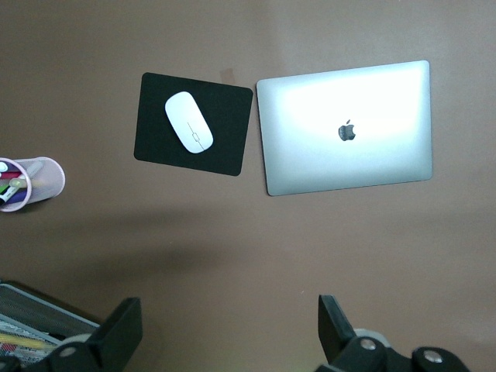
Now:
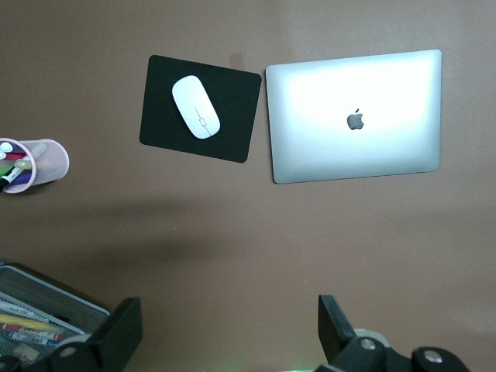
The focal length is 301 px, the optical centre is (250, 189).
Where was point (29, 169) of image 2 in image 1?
[25, 187]
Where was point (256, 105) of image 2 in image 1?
[248, 118]
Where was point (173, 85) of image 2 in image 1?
[166, 101]
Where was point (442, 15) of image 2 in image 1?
[428, 27]
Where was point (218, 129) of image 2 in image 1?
[211, 143]
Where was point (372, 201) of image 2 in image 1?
[366, 210]
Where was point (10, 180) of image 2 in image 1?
[5, 199]
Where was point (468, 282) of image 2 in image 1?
[466, 290]
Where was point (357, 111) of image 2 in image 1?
[348, 122]
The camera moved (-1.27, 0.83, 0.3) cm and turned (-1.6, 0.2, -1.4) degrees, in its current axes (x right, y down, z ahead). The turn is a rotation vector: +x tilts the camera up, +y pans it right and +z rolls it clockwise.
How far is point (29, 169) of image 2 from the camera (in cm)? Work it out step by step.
Same point in image 1: (25, 187)
Lens distortion: small
With the camera's turn undone = (25, 187) rotated by (1.6, -0.2, 1.4) degrees = (23, 173)
Parallax in x = 23 − 29 = -6 px, too small to triangulate
Depth by eye ≈ 49.5 cm
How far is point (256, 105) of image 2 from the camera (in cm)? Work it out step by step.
Same point in image 1: (248, 118)
Lens distortion: small
With the camera's turn undone = (248, 118) rotated by (1.6, -0.2, 1.4) degrees = (249, 109)
Parallax in x = 249 − 256 = -7 px, too small to triangulate
Depth by eye ≈ 54.2 cm
